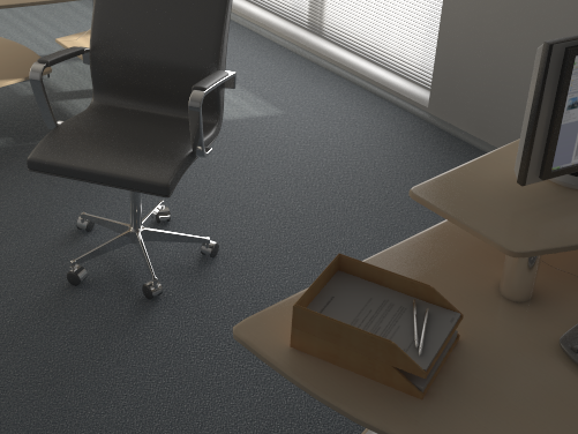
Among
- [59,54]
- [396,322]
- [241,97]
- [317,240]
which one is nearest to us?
[396,322]

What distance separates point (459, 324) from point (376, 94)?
8.98 feet

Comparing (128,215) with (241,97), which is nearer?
(128,215)

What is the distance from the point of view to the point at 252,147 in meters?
4.46

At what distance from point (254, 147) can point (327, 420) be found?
165cm

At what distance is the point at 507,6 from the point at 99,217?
6.18ft

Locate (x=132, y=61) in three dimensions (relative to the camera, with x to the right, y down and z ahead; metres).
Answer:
(-0.55, -0.54, 3.52)

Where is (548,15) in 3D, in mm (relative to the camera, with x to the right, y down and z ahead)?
(1044, -810, 4085)

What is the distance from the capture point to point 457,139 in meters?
4.64

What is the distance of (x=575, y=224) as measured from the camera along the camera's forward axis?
245cm

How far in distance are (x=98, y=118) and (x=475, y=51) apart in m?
1.77

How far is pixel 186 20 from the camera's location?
11.3 ft

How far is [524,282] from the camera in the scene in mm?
2407

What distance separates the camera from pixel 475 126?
4582 millimetres

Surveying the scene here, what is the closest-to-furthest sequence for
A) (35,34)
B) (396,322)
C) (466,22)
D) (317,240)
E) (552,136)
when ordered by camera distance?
(396,322) < (552,136) < (317,240) < (466,22) < (35,34)

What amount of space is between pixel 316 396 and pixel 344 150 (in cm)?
244

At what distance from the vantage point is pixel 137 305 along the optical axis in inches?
138

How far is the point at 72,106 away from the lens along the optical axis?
4679 mm

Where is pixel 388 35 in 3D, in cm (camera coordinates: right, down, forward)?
(48, -88, 492)

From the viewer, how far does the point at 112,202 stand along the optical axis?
13.2 ft

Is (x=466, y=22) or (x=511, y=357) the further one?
(x=466, y=22)

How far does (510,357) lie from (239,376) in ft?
3.86

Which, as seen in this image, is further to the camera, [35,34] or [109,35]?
[35,34]
